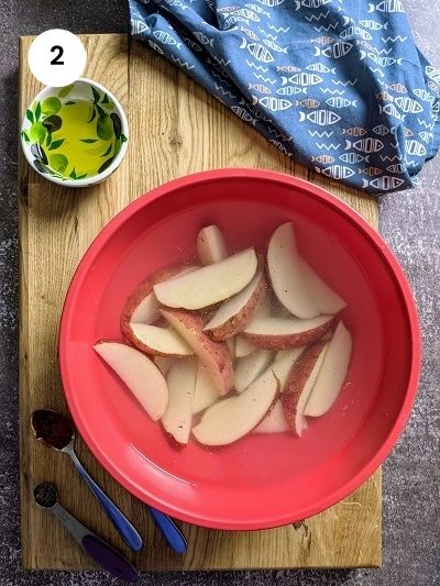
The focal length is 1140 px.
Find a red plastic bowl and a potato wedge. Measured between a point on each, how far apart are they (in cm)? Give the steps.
Red plastic bowl: at (251, 460), depth ≈ 86.8 cm
Potato wedge: at (209, 283), depth ≈ 86.7 cm
Gap in the image plane ≈ 13.8 cm
Depth gap = 86.8 - 86.7 = 0.1 cm
Distance = sqrt(gap in the image plane^2 + depth gap^2) = sqrt(13.8^2 + 0.1^2) = 13.8 cm
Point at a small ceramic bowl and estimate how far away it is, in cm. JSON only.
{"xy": [75, 133], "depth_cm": 91.3}
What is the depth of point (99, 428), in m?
0.838
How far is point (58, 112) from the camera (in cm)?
90.8
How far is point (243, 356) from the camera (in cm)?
87.3
